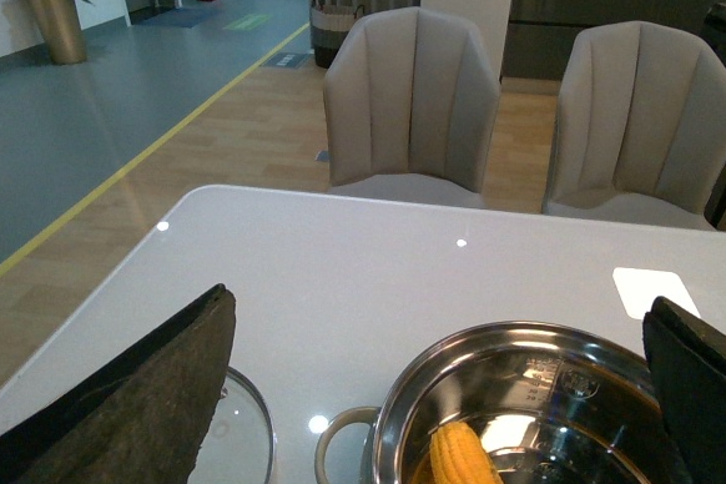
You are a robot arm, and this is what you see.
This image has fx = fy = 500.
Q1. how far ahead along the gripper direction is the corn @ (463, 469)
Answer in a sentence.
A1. To be level with the corn @ (463, 469), the gripper must still advance 12.2 centimetres.

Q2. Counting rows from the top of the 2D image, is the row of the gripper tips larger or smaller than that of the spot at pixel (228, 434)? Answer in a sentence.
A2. The row number is smaller for the gripper tips.

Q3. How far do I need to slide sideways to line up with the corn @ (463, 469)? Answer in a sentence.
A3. Compared with the fingertips, the corn @ (463, 469) sits off to the side by 4.0 centimetres right.

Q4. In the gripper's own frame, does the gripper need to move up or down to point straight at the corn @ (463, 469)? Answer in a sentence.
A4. In gripper coordinates, the vertical direction toward the corn @ (463, 469) is down.

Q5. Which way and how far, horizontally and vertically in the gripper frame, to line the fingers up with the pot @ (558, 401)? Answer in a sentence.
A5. Aligning the claw with the pot @ (558, 401) in the end effector's frame takes 12.1 centimetres right and 25.8 centimetres down.

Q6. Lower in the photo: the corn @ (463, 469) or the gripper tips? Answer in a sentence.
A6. In the photo, the corn @ (463, 469) appears lower than the gripper tips.

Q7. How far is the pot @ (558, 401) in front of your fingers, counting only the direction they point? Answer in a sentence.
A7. Only counting the approach direction, the pot @ (558, 401) is forward of the fingertip plane by 17.9 centimetres.

